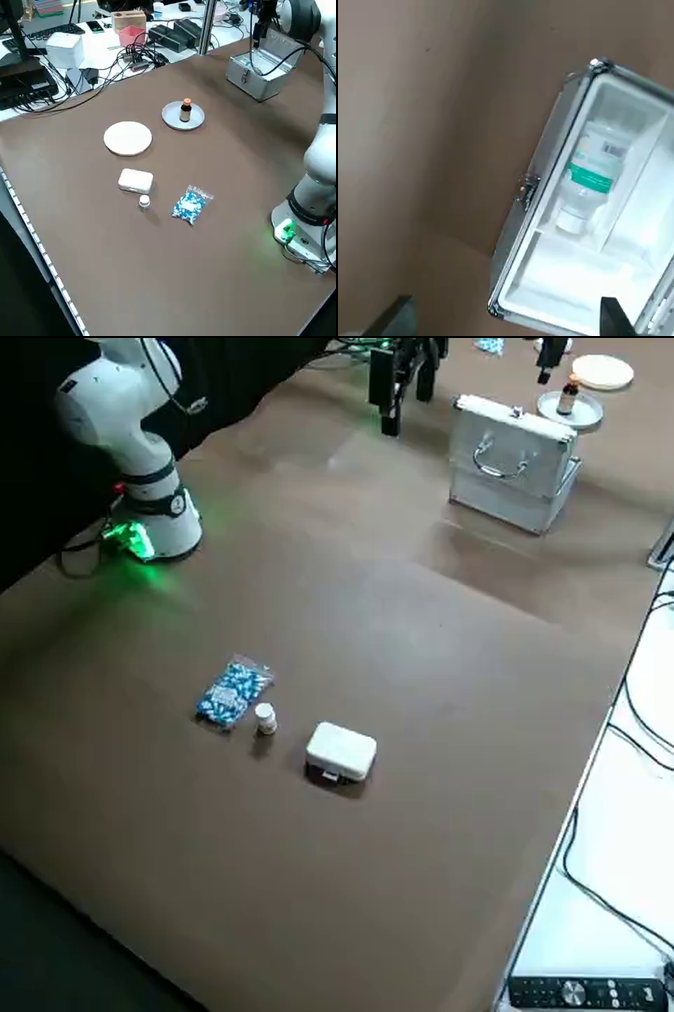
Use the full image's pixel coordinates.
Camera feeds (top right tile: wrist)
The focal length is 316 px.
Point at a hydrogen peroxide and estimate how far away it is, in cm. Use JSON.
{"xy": [590, 174], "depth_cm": 26.6}
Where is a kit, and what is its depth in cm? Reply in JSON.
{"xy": [630, 220], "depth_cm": 32.6}
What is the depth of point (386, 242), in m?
0.399
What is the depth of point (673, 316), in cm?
30.8
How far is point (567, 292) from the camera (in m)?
0.336
